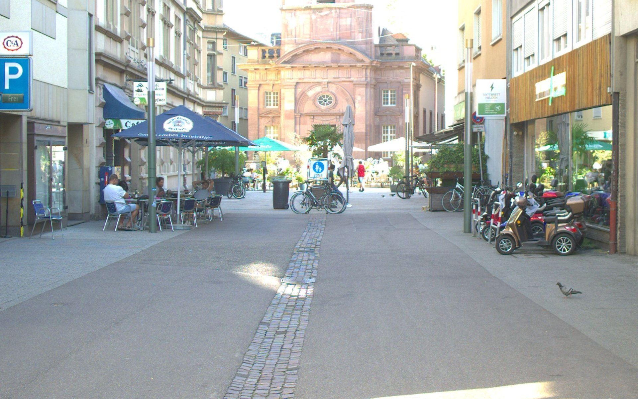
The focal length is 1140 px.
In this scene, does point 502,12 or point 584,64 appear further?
point 502,12

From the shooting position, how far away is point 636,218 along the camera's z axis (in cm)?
1927

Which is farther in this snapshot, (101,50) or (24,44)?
(101,50)

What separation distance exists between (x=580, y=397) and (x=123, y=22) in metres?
28.1

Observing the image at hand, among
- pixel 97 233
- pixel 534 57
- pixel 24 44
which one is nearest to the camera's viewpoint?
pixel 24 44

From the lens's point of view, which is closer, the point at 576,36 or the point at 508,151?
the point at 576,36

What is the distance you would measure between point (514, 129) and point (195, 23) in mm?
18463

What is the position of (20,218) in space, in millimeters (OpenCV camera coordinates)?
(-6242, 480, 23981)

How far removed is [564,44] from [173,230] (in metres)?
9.99

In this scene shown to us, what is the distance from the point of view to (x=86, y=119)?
2827cm

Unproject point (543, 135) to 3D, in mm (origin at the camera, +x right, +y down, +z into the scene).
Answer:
(6114, -1618, 30770)

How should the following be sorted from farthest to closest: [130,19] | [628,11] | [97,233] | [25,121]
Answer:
[130,19]
[97,233]
[25,121]
[628,11]

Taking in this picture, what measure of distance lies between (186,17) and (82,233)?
24038 mm

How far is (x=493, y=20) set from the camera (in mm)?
37289

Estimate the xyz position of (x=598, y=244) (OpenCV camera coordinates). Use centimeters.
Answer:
(530, 92, 2144)

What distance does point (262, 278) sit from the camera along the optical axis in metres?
16.7

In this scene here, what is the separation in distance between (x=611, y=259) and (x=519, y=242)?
1774mm

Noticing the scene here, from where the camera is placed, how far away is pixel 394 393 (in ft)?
26.4

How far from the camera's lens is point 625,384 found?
8.27 m

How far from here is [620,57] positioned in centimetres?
1961

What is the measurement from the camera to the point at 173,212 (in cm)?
2699

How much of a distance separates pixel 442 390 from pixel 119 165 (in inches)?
1023

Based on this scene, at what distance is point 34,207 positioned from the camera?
2410 cm
